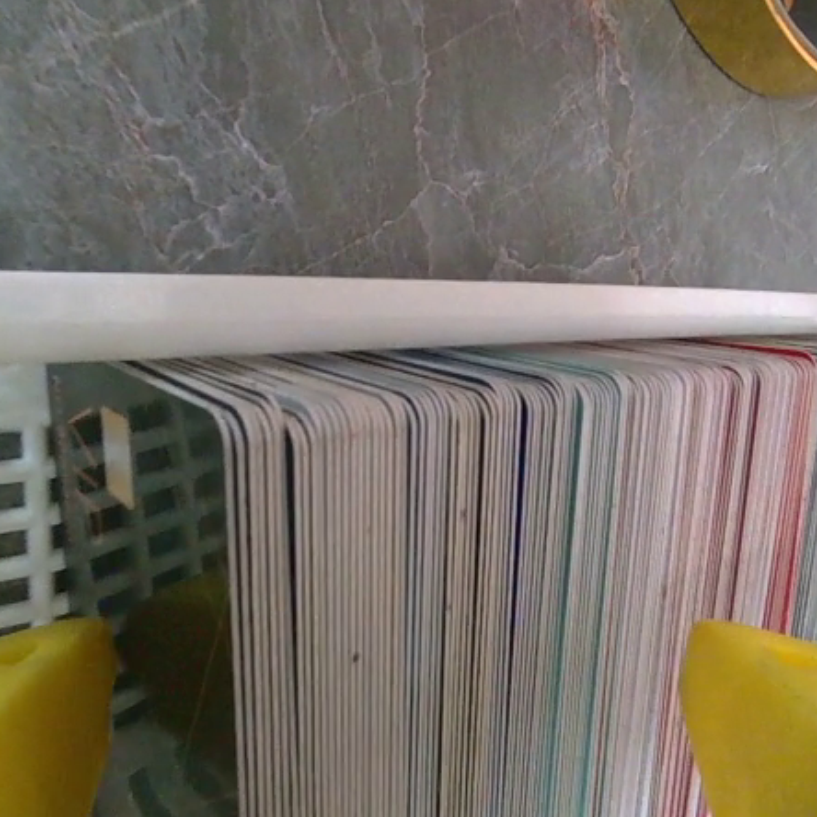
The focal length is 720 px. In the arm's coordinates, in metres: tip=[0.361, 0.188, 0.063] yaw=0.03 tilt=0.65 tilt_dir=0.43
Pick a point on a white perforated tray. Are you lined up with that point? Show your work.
White perforated tray: at (264, 295)
Spot straight below the gripper: (402, 654)
Gap right in the picture ≈ -0.015 m
Gap up in the picture ≈ 0.047 m
Picture right, in the arm's axes = (cos(yaw), sin(yaw)) = (cos(0.03), sin(0.03)) = (1.000, 0.030)
Picture up, in the arm's axes = (-sin(yaw), cos(yaw)) = (-0.030, 1.000)
Move = gap right × picture right + gap up × picture up = -0.015 × (1.000, 0.030) + 0.047 × (-0.030, 1.000) = (-0.016, 0.047) m
Goal = tip + move = (0.361, 0.188) + (-0.016, 0.047) = (0.345, 0.235) m
Distance to move = √((-0.016)² + 0.047²) = 0.050 m
Lined up (within 0.02 m)? 0.050 ≥ 0.02, so no
